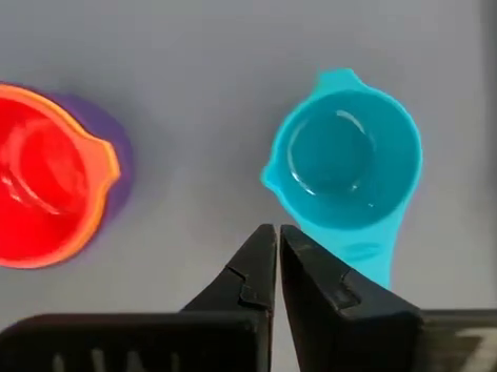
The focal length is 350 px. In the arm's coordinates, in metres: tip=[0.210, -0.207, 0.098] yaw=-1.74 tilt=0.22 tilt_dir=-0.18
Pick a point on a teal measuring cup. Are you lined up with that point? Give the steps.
Teal measuring cup: pixel (341, 155)
Spot straight below the gripper: (267, 191)
Error right in the picture ≈ 0.043 m
Error up in the picture ≈ 0.024 m
Picture right, in the arm's axes = (cos(yaw), sin(yaw)) = (cos(-1.74), sin(-1.74)) = (-0.168, -0.986)
Picture up, in the arm's axes = (-sin(yaw), cos(yaw)) = (0.986, -0.168)
Move = error right · picture right + error up · picture up = 0.043 · (-0.168, -0.986) + 0.024 · (0.986, -0.168) = (0.016, -0.046) m
New position = tip + move = (0.210, -0.207) + (0.016, -0.046) = (0.226, -0.253) m
Distance to move = √(0.016² + (-0.046)²) = 0.049 m
Lined up (within 0.02 m)? 0.049 ≥ 0.02, so no
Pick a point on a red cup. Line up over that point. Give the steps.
Red cup: pixel (16, 171)
Spot straight below the gripper: (267, 191)
Error right in the picture ≈ -0.132 m
Error up in the picture ≈ 0.015 m
Picture right, in the arm's axes = (cos(yaw), sin(yaw)) = (cos(-1.74), sin(-1.74)) = (-0.168, -0.986)
Picture up, in the arm's axes = (-sin(yaw), cos(yaw)) = (0.986, -0.168)
Move = error right · picture right + error up · picture up = -0.132 · (-0.168, -0.986) + 0.015 · (0.986, -0.168) = (0.037, 0.128) m
New position = tip + move = (0.210, -0.207) + (0.037, 0.128) = (0.247, -0.079) m
Distance to move = √(0.037² + 0.128²) = 0.133 m
Lined up before the move (within 0.02 m)? 0.133 ≥ 0.02, so no
